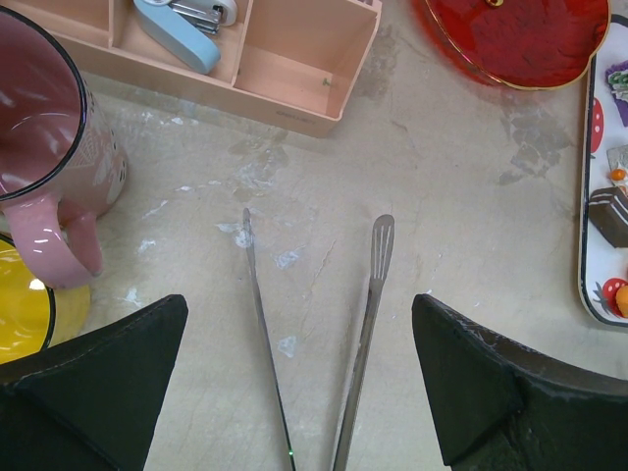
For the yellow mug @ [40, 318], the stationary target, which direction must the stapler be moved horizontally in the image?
Left.

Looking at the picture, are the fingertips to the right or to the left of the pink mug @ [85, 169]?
Right.

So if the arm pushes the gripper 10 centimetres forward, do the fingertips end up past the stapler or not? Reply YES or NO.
NO.

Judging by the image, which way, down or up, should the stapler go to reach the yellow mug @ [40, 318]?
Down.

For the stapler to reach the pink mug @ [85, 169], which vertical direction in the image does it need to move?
Down.

